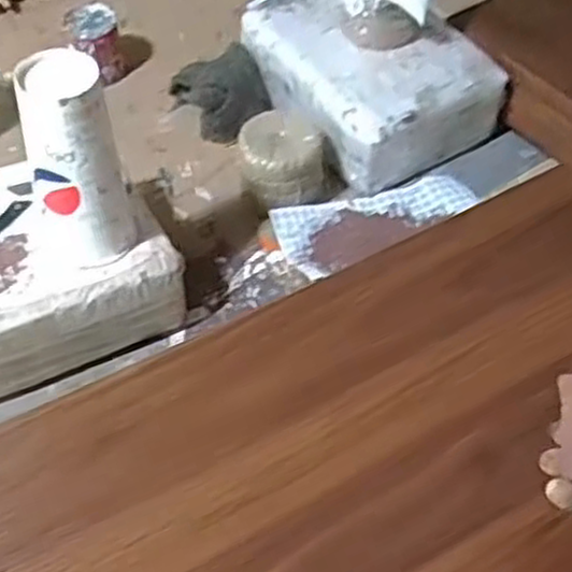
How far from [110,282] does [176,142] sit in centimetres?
33.6

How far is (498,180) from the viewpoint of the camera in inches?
41.58

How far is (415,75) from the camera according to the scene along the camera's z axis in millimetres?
921

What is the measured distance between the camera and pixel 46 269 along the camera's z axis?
0.72 meters

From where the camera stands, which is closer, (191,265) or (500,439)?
(500,439)

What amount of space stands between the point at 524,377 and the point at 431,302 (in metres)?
0.11

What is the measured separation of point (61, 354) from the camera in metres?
0.73

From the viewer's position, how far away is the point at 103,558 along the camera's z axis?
50.1 cm

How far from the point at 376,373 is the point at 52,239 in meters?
0.34

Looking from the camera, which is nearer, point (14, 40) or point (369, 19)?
point (369, 19)

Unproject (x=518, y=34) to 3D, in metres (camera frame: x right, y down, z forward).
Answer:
(0.298, -0.320, 1.058)

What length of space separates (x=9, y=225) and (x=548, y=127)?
0.62 meters

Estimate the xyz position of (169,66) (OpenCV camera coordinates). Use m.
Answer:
(-0.155, -0.290, 1.088)

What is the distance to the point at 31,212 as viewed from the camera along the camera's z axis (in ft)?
2.52

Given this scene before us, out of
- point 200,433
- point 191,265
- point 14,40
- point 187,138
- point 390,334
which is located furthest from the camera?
point 14,40

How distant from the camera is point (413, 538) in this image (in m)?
0.50

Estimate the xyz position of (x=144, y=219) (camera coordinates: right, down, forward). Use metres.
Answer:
(-0.138, -0.064, 0.785)

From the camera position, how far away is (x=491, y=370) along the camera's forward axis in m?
0.59

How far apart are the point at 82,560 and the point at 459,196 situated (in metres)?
0.62

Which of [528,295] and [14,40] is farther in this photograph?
[14,40]

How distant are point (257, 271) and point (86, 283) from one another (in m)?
0.22

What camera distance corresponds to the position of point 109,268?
28.56 inches

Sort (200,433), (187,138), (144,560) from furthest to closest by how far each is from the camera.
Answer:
(187,138) → (200,433) → (144,560)
